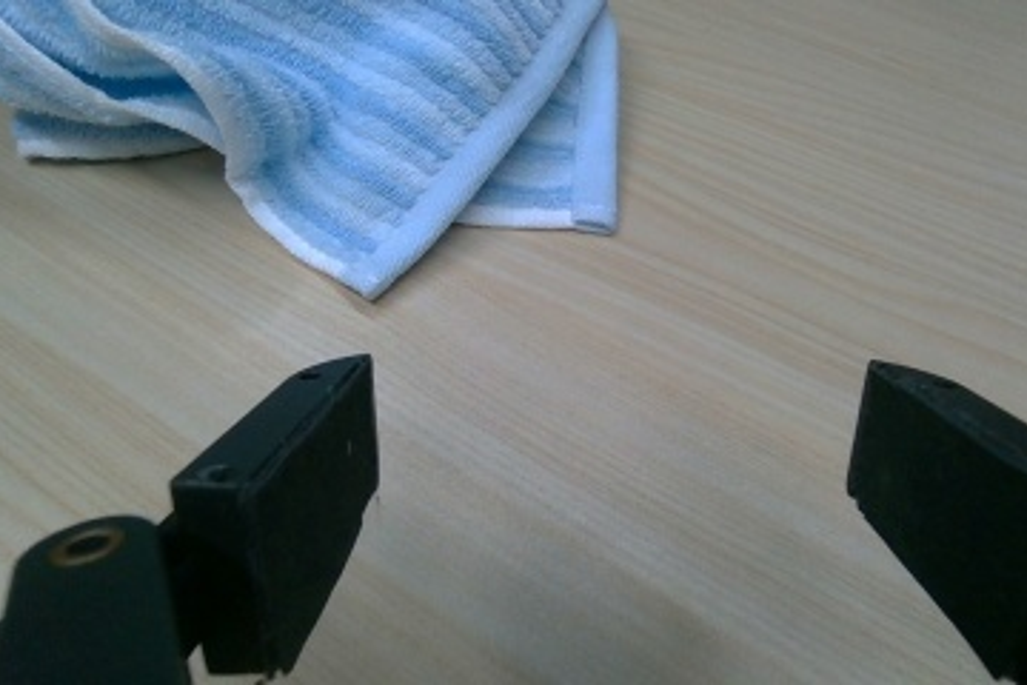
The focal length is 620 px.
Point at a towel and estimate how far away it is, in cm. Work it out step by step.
Location: (335, 98)
Edges: (18, 149), (617, 149)
Span in pixels = 617 - 18 = 599 px
Real span ≈ 18.2 cm
Depth = focal length * real span / span in pixels = 620 * 18.2 / 599 = 18.8 cm
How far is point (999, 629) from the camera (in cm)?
6.4
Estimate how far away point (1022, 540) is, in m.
0.060
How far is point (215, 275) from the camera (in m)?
0.166
